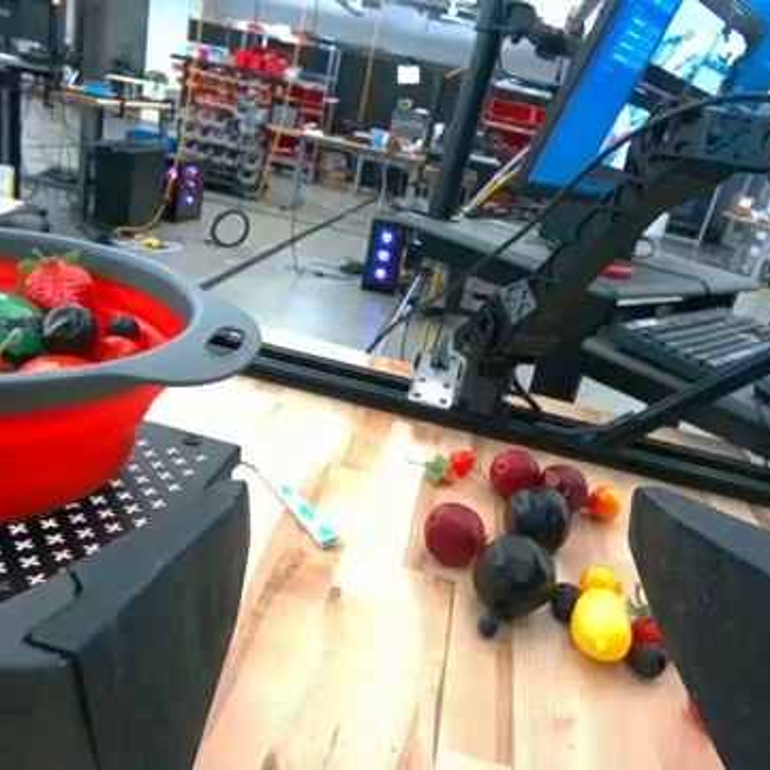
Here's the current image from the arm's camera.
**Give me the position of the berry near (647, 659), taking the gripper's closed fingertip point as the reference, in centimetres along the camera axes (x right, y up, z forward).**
17.0, -16.2, 35.6

